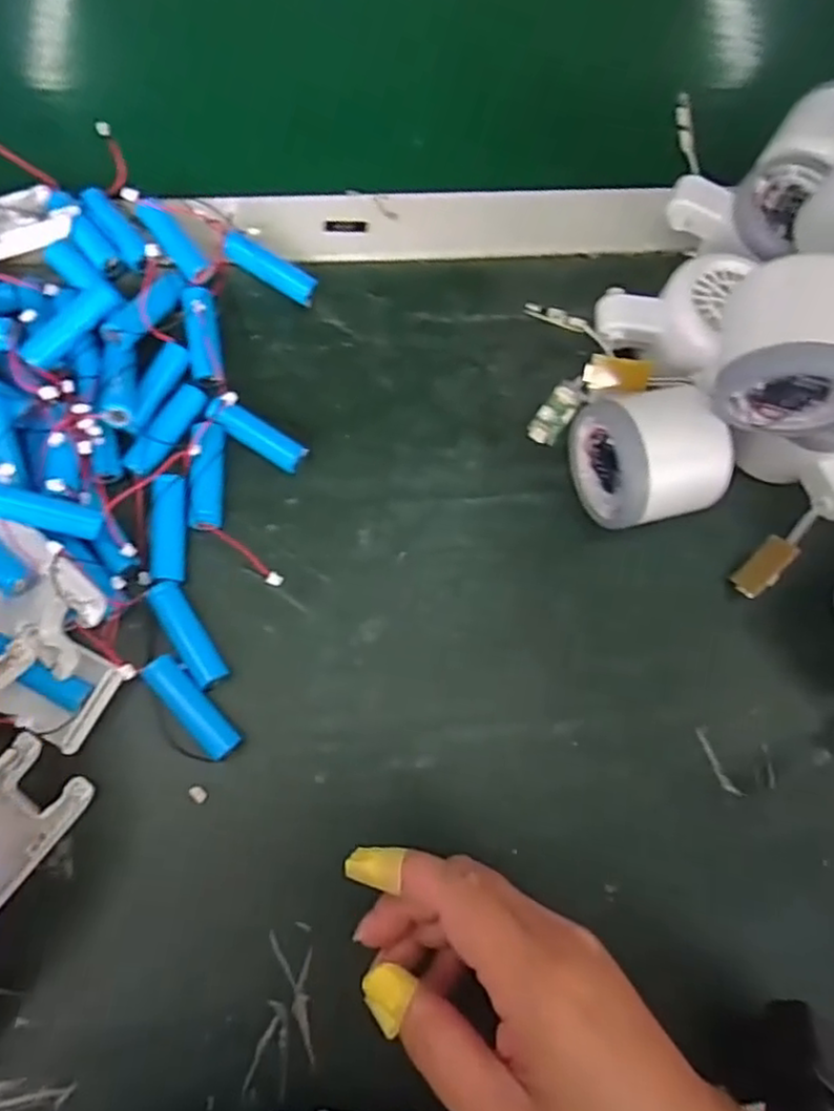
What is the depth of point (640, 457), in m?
0.302
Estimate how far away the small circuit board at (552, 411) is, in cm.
35.7
